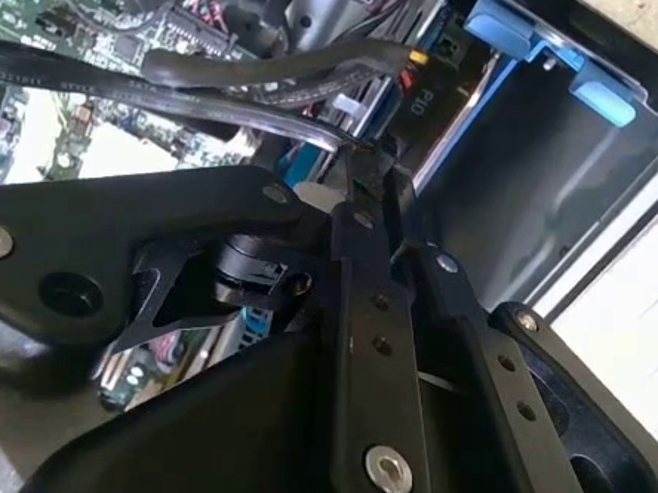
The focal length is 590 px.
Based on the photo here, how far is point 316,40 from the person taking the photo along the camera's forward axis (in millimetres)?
288

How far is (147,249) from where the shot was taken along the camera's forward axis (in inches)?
3.44

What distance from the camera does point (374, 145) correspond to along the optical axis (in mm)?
151

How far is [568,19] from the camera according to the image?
0.135 m

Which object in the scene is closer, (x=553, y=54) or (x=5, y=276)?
(x=5, y=276)

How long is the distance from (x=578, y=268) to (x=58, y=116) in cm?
27.4

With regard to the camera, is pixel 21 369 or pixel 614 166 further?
pixel 614 166

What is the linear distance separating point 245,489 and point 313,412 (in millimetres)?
15

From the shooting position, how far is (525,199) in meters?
0.209

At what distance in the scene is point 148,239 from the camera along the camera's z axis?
0.086 metres

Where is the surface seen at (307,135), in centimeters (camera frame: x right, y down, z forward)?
(-0.5, -2.9, 15.1)

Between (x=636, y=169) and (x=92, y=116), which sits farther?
(x=92, y=116)

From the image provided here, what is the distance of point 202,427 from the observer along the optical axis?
6.9 centimetres

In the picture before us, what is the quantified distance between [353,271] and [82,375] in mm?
44

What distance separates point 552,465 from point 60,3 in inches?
11.80

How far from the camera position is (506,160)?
237mm

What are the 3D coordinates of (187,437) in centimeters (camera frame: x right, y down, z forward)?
(-1.6, 2.1, 6.6)

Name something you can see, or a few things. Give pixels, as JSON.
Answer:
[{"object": "black disk wire", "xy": [279, 123]}]
